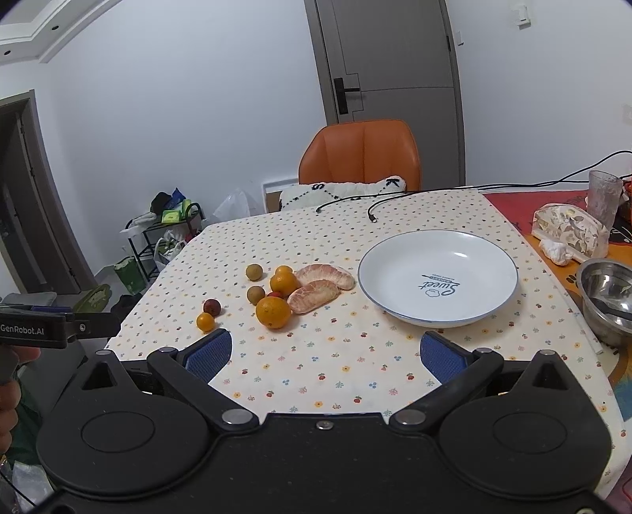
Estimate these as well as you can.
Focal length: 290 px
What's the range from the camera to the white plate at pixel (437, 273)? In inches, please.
15.5 in
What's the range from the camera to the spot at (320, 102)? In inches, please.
64.9 in
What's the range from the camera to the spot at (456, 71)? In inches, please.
57.0 in
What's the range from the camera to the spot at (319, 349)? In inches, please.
12.7 in
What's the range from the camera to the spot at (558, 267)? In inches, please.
14.0 in
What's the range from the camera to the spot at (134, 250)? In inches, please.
78.2 in
